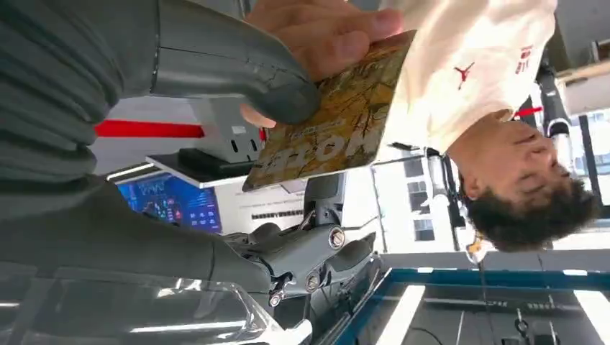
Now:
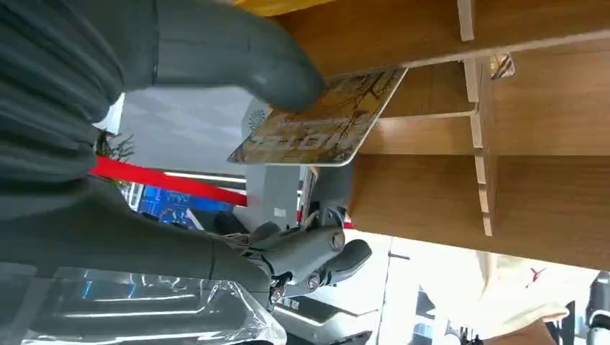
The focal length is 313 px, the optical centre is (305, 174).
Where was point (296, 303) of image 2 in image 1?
hidden
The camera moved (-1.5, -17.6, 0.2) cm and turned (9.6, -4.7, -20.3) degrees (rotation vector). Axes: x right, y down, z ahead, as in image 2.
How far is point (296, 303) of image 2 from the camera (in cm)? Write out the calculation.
Match in image 1: hidden, so can't triangulate
Depth ≈ 566.7 cm
